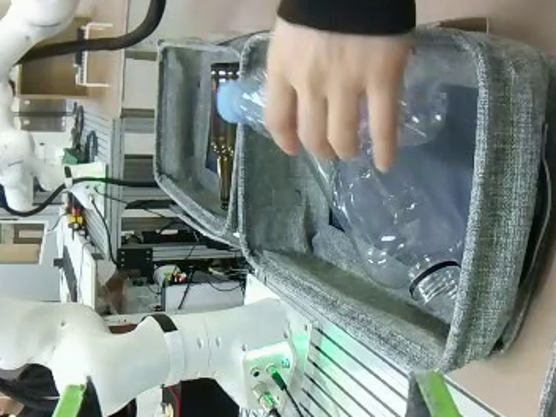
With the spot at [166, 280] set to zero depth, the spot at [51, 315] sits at -1.592 m.
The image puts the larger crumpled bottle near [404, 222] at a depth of 0.490 m.
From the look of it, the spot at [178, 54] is 0.837 m from the camera.
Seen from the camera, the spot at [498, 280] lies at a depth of 0.333 m.
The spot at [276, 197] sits 0.584 m from the camera.
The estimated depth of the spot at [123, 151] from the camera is 2.162 m.
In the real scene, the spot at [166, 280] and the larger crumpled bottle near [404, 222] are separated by 2.025 m, point to point.
